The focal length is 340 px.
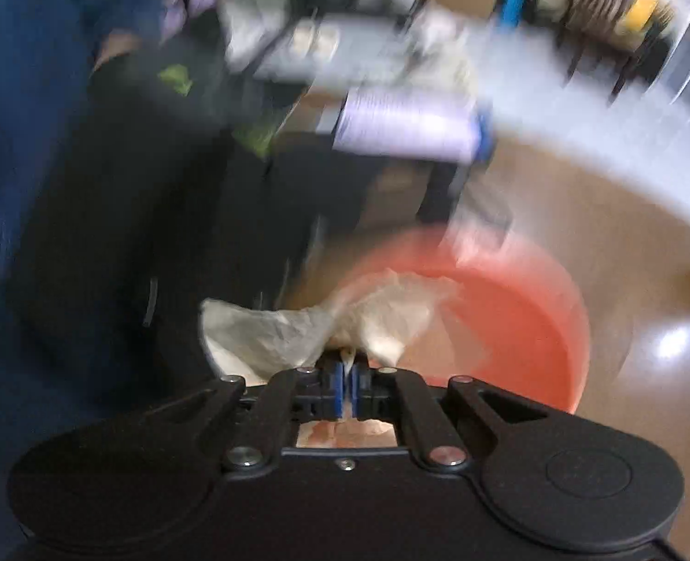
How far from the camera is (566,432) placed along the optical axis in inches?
2.19

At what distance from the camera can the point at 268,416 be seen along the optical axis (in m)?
0.07

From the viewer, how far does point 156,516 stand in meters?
0.04

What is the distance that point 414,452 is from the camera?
6.0 centimetres

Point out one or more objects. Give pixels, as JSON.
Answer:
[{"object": "crumpled beige paper towel", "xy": [309, 324]}]

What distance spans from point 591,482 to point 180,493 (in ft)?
0.23

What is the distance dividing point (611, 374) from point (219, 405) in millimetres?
555

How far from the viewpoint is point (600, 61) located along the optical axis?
1528 millimetres

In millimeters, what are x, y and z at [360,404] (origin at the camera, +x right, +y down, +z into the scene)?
(5, 37, 100)

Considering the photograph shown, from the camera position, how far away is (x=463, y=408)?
78 millimetres

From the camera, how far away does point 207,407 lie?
75 mm

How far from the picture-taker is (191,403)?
0.08 meters

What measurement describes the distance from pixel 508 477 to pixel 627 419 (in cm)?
54.3

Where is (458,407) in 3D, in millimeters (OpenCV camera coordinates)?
(29, 32, 82)
